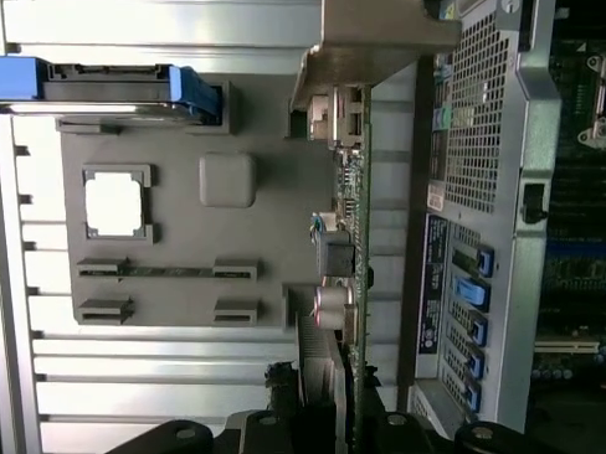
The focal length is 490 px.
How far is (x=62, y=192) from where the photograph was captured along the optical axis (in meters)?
0.402

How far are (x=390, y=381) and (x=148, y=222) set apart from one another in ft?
0.823

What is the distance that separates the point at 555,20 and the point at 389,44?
35.1 cm

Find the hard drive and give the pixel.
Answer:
(83, 87)

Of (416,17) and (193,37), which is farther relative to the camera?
(193,37)

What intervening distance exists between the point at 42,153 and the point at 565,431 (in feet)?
1.507

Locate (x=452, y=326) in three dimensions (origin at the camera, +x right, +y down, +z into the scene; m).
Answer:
(0.118, 0.079, 0.384)

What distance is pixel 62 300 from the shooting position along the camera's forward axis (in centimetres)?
41.7

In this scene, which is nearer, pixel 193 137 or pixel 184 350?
pixel 193 137

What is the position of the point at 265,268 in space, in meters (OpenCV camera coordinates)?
(-0.032, 0.035, 0.411)

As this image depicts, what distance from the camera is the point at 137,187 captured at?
382mm

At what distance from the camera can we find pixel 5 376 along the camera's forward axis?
0.423m

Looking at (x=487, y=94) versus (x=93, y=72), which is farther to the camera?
(x=487, y=94)

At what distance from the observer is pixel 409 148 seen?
0.401 m

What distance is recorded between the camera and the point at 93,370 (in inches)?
16.81

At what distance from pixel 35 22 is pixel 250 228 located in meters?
0.235

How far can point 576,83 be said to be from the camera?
379 millimetres

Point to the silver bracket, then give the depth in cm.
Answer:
(375, 26), 8.8 cm

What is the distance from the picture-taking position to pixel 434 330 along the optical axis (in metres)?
0.409

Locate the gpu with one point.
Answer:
[355, 262]
